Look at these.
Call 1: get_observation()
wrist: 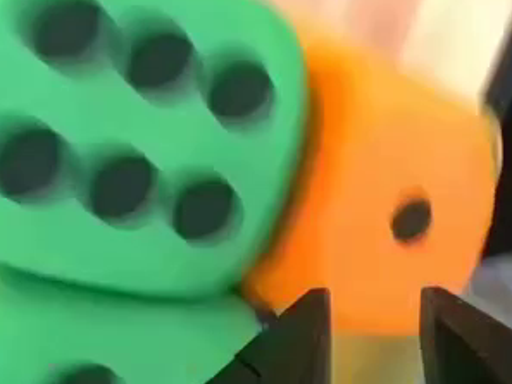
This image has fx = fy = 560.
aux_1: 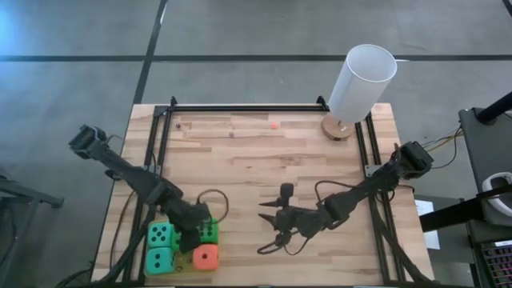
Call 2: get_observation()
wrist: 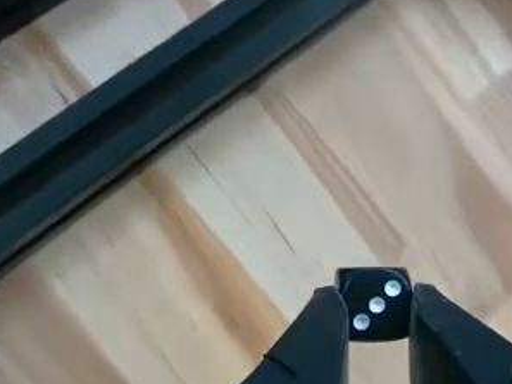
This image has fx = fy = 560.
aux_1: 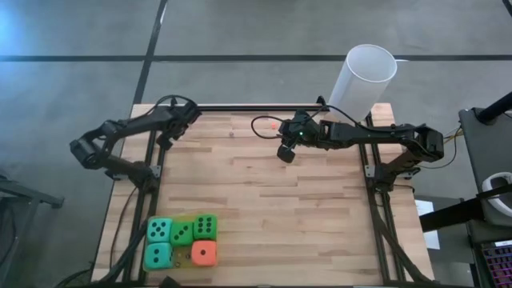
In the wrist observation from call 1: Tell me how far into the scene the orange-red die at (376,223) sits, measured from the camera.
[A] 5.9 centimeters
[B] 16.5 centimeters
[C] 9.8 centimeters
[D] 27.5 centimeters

[B] 16.5 centimeters

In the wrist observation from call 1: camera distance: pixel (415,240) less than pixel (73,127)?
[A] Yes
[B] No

[B] No

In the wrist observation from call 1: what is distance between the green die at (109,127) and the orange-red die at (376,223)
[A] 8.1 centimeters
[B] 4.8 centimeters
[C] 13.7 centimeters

[A] 8.1 centimeters

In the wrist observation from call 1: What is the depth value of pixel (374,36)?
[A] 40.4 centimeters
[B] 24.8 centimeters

[B] 24.8 centimeters

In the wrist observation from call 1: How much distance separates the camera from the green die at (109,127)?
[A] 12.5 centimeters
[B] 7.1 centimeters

[A] 12.5 centimeters

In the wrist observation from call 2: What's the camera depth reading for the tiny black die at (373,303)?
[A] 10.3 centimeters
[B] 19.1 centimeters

[A] 10.3 centimeters

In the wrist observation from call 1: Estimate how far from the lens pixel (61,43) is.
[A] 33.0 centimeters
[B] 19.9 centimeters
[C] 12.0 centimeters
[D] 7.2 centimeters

[C] 12.0 centimeters

